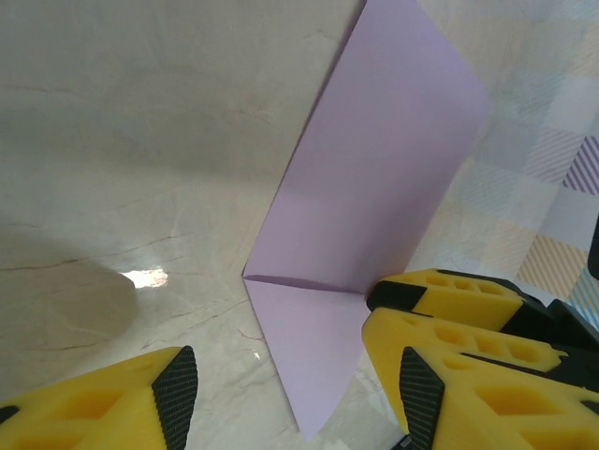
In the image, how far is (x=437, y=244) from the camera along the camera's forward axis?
247 mm

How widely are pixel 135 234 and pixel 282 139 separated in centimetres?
4.9

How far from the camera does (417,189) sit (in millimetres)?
189

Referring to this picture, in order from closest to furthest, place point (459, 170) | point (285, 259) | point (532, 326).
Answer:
1. point (285, 259)
2. point (532, 326)
3. point (459, 170)

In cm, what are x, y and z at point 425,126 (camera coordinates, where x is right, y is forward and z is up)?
(6.0, 16.7, 4.6)

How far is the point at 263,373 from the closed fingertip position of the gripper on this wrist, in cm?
6.6

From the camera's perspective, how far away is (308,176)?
123 millimetres

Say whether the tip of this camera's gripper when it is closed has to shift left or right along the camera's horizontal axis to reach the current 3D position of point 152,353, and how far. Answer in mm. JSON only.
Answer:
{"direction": "left", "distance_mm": 33}

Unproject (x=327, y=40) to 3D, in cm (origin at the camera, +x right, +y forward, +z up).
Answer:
(0.9, 10.5, 5.3)

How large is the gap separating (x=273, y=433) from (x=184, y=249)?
0.130 m

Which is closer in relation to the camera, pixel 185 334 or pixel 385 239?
pixel 185 334

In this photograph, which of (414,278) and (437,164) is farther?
(437,164)

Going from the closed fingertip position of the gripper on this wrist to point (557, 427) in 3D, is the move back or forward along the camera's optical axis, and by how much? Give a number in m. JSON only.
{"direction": "back", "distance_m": 0.036}

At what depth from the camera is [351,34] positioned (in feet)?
0.363

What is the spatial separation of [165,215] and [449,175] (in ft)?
0.574

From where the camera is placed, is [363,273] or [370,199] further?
[363,273]

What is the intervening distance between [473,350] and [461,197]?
0.484 feet

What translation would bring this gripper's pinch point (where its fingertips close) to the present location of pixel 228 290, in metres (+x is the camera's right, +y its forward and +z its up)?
(-0.022, 0.024, 0.015)

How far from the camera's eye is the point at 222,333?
0.123 metres

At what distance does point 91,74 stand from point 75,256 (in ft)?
0.122

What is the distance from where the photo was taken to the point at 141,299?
9.4 cm

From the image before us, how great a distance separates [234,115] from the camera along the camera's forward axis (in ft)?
0.304

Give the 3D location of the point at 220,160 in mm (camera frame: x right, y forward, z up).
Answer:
(-19, 95, 17)

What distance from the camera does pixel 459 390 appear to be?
66 millimetres

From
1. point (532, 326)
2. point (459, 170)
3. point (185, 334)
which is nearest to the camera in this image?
point (185, 334)

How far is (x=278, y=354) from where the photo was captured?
155 millimetres

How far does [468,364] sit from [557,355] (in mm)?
70
